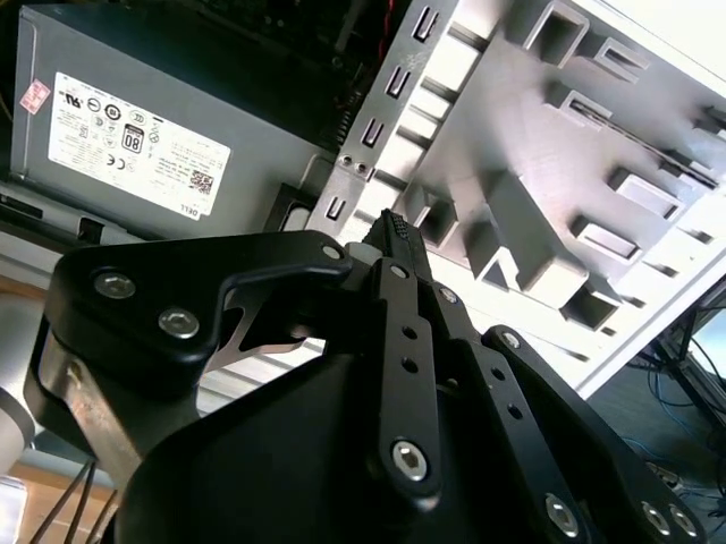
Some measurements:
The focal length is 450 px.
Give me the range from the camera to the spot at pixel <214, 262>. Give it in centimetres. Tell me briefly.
Looks like 9.3 cm.
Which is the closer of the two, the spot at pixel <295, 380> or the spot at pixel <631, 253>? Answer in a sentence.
The spot at pixel <295, 380> is the nearer one.
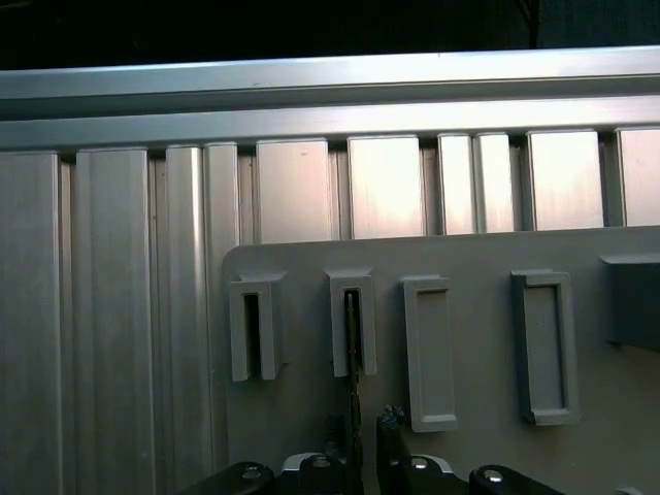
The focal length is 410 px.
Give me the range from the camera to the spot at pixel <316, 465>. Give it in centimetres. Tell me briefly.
Looks like 10.7 cm.
